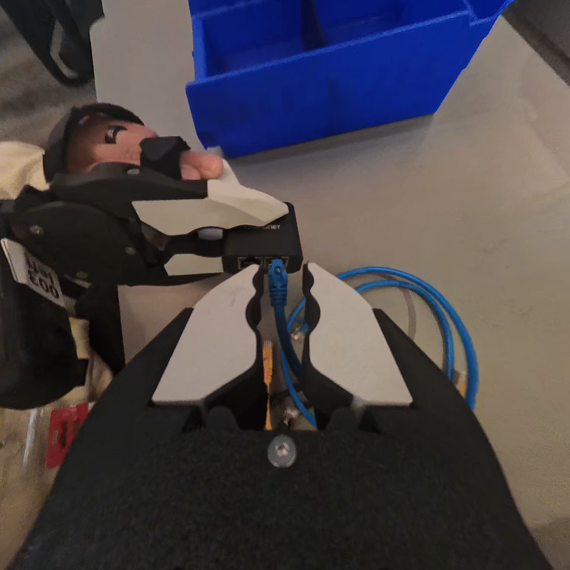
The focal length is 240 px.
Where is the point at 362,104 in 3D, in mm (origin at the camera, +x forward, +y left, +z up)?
(264, -86, 199)

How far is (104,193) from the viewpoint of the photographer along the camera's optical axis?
123mm

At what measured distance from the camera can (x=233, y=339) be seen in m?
0.08

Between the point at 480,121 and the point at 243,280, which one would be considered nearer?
the point at 243,280

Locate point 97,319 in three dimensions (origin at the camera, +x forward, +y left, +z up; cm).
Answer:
(34.4, 26.9, -5.0)

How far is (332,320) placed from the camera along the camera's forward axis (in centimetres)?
8.8

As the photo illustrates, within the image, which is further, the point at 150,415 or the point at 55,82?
the point at 55,82

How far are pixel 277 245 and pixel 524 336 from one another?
241 millimetres

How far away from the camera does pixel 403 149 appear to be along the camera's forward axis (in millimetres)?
286

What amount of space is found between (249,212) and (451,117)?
1.004ft

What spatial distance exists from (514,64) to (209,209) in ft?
1.41

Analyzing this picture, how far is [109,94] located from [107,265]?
40.0cm

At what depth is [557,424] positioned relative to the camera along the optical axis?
19.6 centimetres

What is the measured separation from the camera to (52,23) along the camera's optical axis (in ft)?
2.50

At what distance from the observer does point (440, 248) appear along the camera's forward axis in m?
0.25

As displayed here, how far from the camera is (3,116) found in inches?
59.01

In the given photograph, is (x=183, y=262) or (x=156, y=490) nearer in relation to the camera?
(x=156, y=490)
